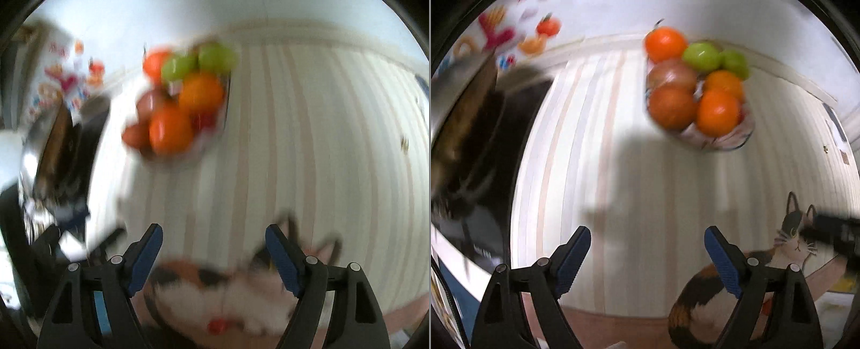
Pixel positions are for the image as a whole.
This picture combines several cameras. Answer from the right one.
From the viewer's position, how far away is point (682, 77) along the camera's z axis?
16.4 cm

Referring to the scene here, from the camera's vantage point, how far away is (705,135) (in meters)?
0.175

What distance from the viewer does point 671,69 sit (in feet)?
0.532

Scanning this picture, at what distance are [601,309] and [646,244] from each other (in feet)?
0.332

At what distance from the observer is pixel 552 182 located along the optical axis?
7.48 inches

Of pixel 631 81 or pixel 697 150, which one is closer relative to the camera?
pixel 697 150

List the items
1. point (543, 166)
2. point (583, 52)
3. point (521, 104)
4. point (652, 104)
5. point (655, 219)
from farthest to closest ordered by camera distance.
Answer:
point (583, 52)
point (521, 104)
point (543, 166)
point (655, 219)
point (652, 104)

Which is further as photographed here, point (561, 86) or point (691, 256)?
point (561, 86)

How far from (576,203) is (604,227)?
45mm

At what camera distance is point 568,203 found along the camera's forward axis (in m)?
0.182

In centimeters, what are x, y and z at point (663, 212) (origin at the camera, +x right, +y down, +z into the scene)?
(1.9, 3.3, 17.8)

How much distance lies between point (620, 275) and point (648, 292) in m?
0.037

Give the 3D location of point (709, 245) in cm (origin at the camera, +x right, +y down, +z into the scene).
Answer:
(4.2, 4.2, 9.7)

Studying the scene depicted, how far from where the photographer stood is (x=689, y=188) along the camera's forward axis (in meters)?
0.185

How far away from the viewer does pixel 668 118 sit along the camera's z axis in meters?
0.151

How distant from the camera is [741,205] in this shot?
177mm

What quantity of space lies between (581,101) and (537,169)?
0.420ft
